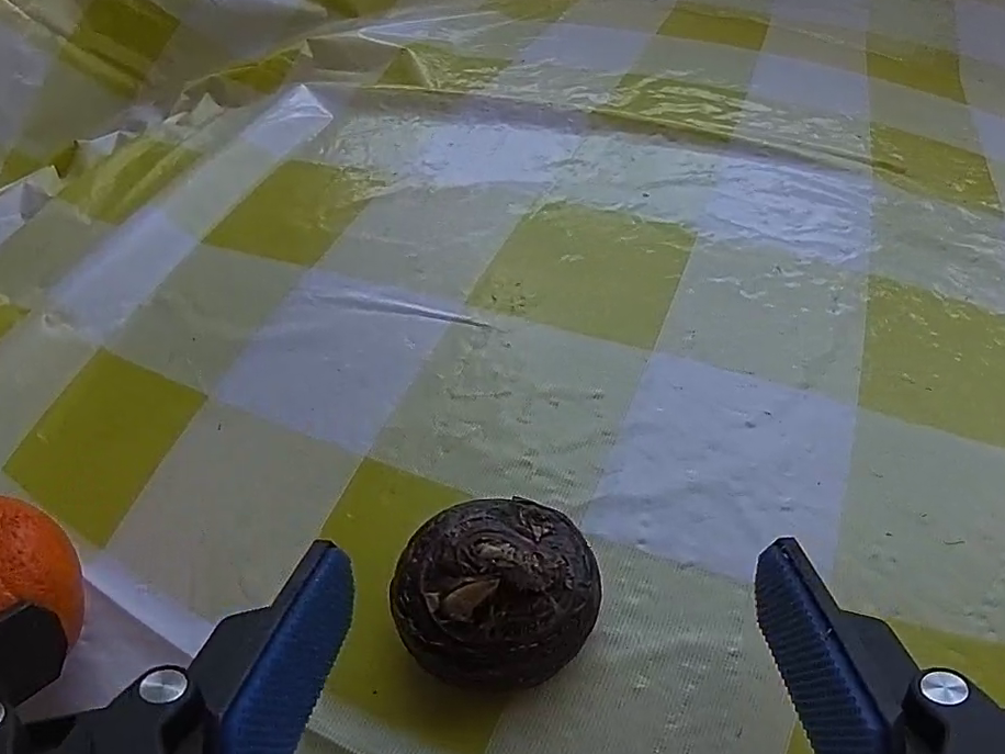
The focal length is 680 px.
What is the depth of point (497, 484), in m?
0.157
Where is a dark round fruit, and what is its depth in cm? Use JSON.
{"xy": [498, 581], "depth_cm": 11.6}
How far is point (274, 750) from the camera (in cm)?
7.5
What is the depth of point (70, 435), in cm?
17.0
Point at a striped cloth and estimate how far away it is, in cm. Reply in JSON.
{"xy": [712, 159], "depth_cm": 23.9}
